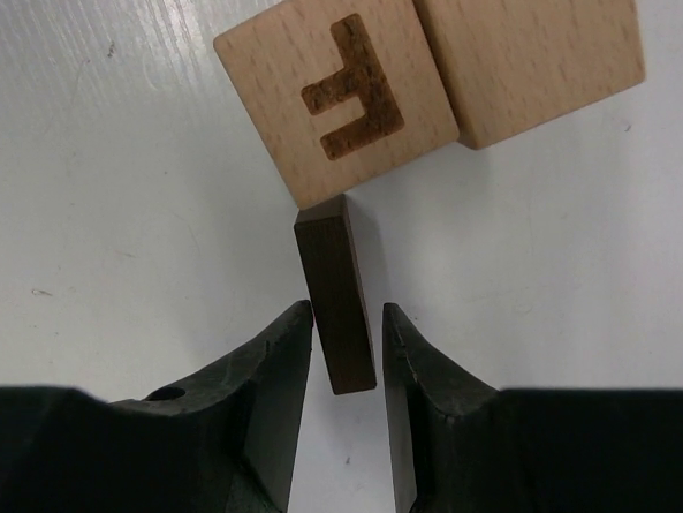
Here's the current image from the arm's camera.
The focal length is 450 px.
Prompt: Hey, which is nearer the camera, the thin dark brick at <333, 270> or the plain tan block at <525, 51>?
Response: plain tan block

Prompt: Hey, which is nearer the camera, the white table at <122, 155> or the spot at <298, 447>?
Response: white table at <122, 155>

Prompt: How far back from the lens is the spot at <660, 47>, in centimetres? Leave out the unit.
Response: 13.5

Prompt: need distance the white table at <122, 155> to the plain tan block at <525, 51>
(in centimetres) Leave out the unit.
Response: 12.7

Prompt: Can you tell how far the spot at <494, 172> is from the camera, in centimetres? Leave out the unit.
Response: 14.9

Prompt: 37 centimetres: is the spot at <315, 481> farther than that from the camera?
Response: no

